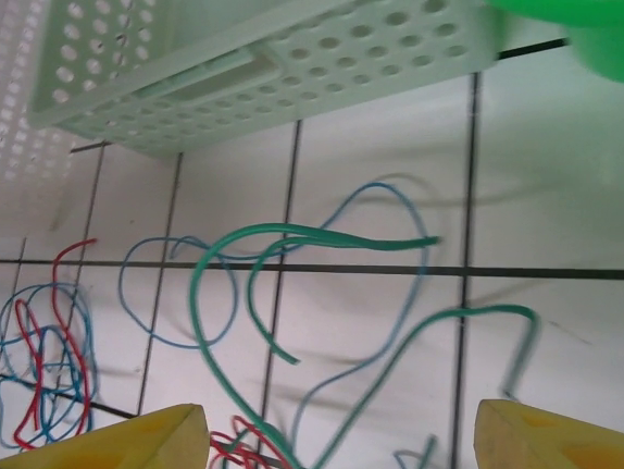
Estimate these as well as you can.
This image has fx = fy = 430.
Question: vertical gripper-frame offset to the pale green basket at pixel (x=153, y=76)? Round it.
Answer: Moving 6cm up aligns it.

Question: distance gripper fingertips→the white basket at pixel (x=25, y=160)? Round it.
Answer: About 35cm straight-line.

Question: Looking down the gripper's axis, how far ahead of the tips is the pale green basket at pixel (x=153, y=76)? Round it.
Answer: Around 14cm to go.

